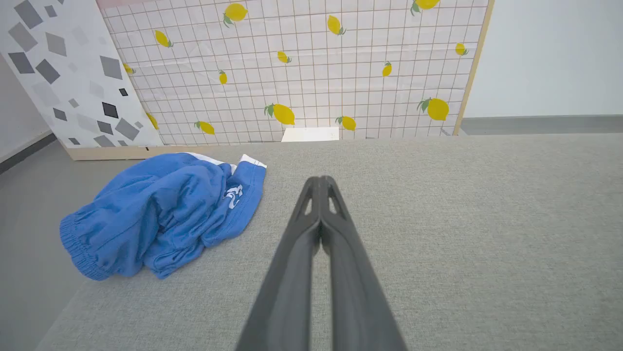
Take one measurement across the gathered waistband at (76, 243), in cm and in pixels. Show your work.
Physical size ≈ 7.1 cm
Edges: (62, 220), (100, 280)
Size in the image = √((100 − 62)² + (280 − 220)²) = 71 px
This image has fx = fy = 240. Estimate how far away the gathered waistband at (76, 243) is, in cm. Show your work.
Depth = focal length × physical size ÷ size in the image = 240 × 7.1 ÷ 71 = 24.0 cm
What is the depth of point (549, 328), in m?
0.173
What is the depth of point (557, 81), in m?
0.948
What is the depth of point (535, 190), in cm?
29.1
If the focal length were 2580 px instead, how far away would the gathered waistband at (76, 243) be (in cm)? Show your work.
Depth = focal length × physical size ÷ size in the image = 2580 × 7.1 ÷ 71 = 258.0 cm
